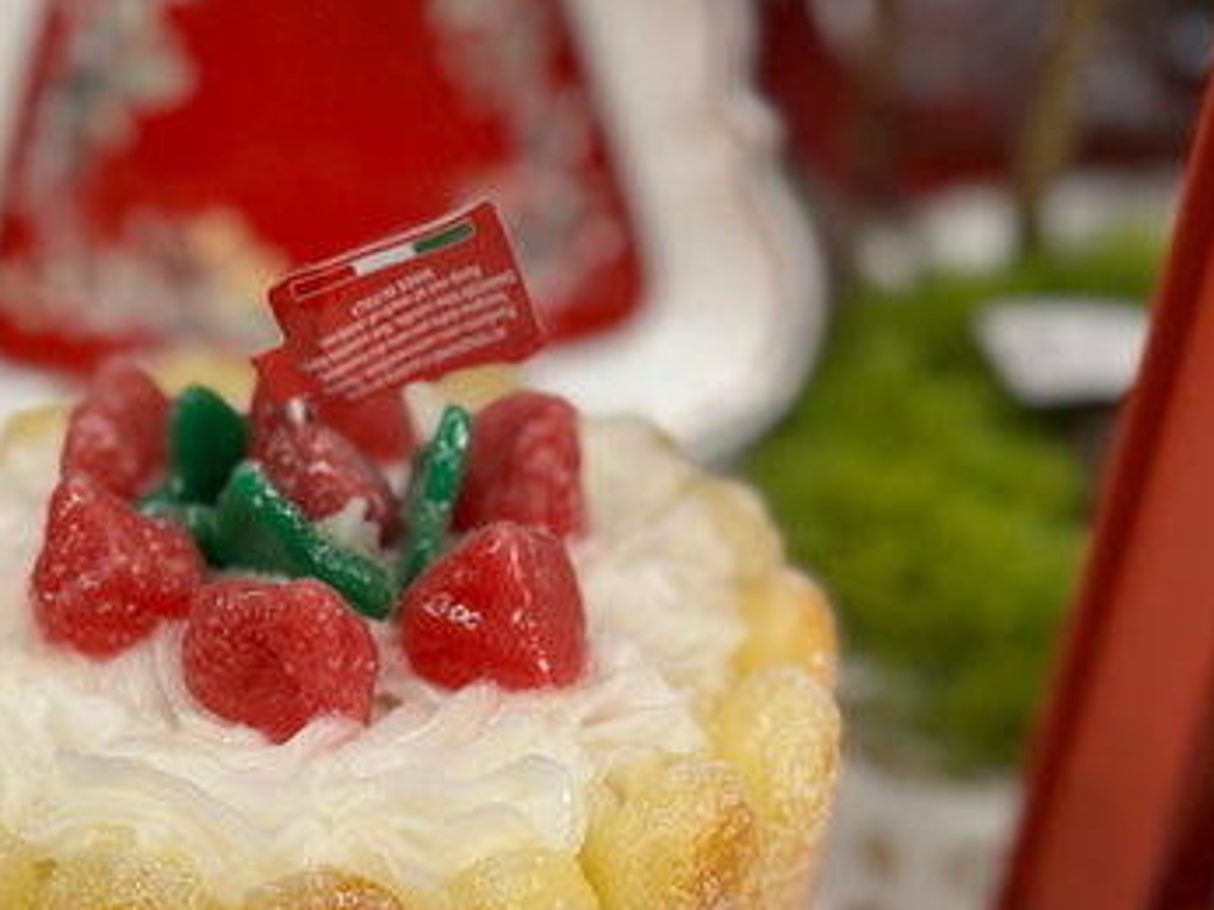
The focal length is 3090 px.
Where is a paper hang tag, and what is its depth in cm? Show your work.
Position in the image: (400, 313)
Edge pixels: (257, 362), (519, 271)
Apparent span = sqrt((519 - 257)^2 + (362 - 271)^2) = 277 px
Physical span: about 4.4 cm
Depth = focal length * physical span / apparent span = 3090 * 4.4 / 277 = 49.1 cm
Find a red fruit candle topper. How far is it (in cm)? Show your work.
Position in the image: (327, 498)
Edge pixels: (40, 610), (572, 414)
Apparent span = sqrt((572 - 40)^2 + (610 - 414)^2) = 567 px
Physical span: about 9.0 cm
Depth = focal length * physical span / apparent span = 3090 * 9.0 / 567 = 49.0 cm
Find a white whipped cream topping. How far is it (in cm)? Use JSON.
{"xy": [330, 771], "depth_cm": 47.3}
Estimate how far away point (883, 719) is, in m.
0.685
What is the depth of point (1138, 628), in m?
0.562
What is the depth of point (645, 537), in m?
0.522
